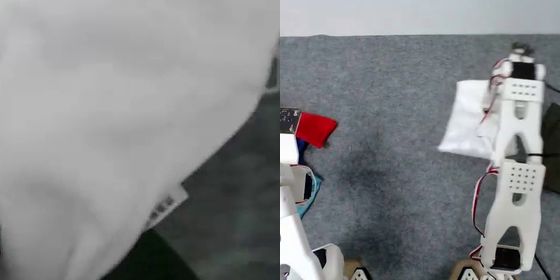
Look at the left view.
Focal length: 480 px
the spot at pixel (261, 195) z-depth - 6.9 inches
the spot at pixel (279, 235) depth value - 7.1 inches
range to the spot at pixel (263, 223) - 7.0 inches
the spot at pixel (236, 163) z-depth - 6.7 inches
